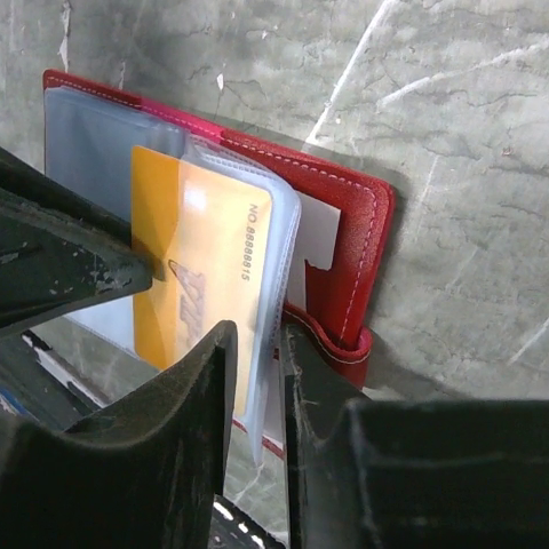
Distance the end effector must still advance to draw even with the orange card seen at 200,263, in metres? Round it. around 0.02 metres
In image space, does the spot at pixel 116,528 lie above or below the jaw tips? below
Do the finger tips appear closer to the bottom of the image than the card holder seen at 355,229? yes
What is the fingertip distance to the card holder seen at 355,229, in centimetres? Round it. around 4 centimetres
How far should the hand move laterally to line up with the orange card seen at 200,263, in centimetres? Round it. 2 centimetres left
